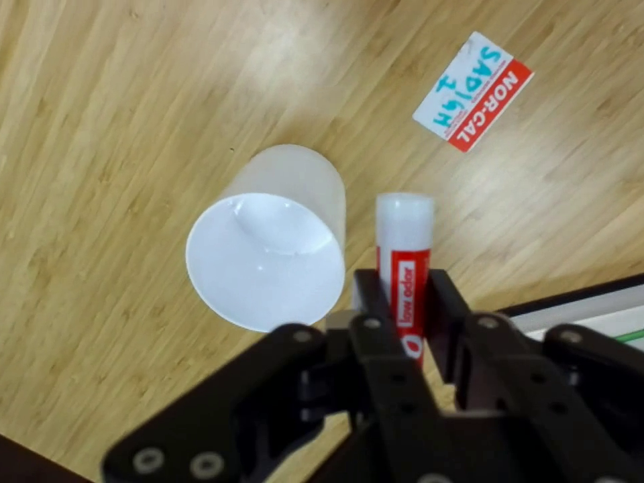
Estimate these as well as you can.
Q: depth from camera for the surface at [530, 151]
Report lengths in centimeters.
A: 27.3
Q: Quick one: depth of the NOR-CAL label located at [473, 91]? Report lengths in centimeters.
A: 26.1
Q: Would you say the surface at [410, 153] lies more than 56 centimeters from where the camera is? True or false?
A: False
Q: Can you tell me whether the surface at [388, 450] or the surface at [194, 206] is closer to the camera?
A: surface at [388, 450]
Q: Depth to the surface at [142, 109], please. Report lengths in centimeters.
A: 28.1
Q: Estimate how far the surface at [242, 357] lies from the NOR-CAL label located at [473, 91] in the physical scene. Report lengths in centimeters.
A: 20.7
